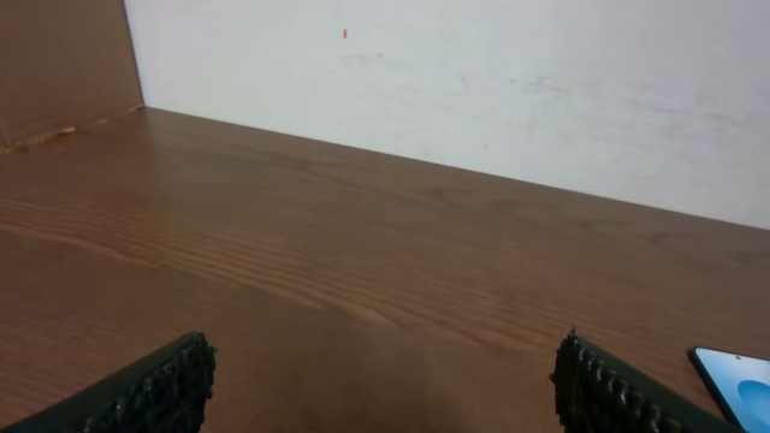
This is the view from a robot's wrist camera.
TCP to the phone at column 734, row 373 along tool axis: 6 inches
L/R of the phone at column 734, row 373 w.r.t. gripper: right
